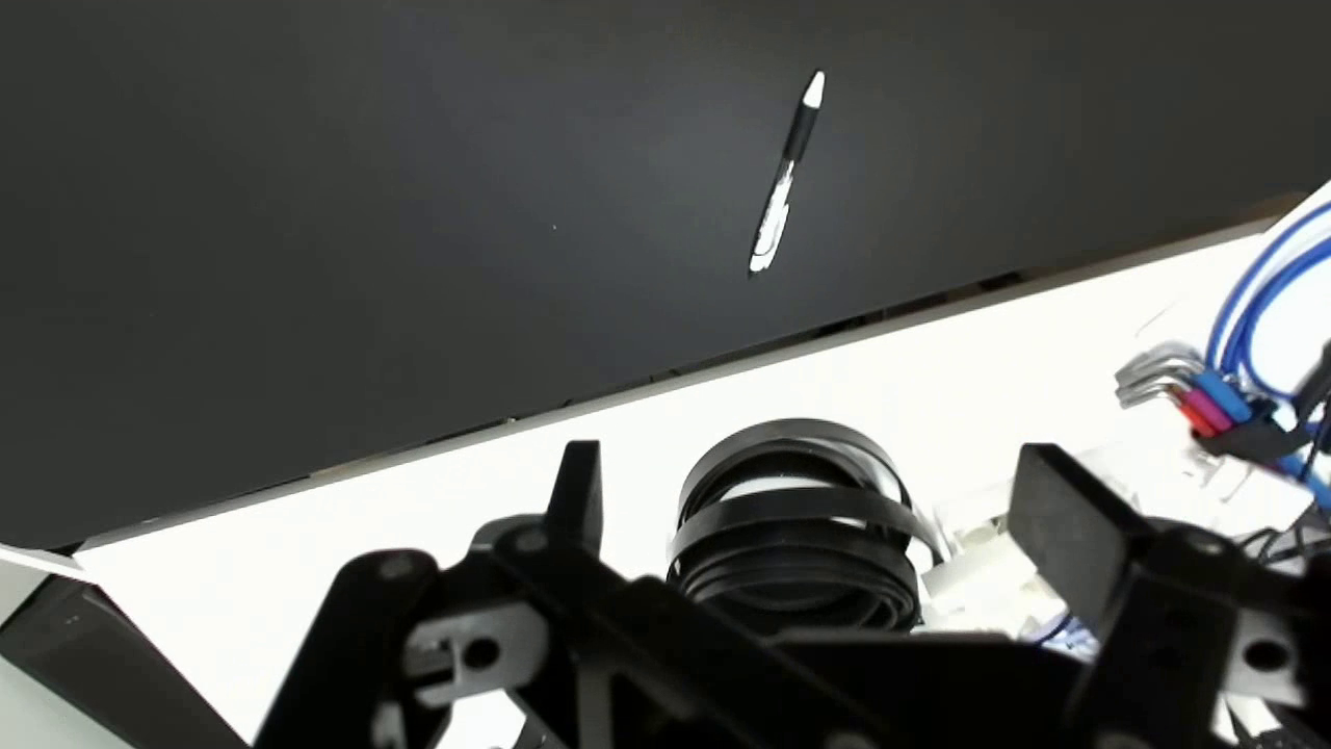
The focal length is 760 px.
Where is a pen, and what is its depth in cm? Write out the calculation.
Position in the image: (785, 177)
Edges: (756, 274), (819, 68)
Size in the image = sqrt((819 - 756)^2 + (274 - 68)^2) = 215 px
Actual size: about 13.6 cm
Distance from the camera = focal length * actual size / size in the image = 760 * 13.6 / 215 = 48.1 cm
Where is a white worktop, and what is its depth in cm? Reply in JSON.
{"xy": [292, 531], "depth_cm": 65.7}
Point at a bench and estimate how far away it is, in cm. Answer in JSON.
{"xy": [364, 209], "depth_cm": 50.0}
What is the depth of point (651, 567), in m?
0.688
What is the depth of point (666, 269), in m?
0.528
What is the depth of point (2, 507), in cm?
61.7
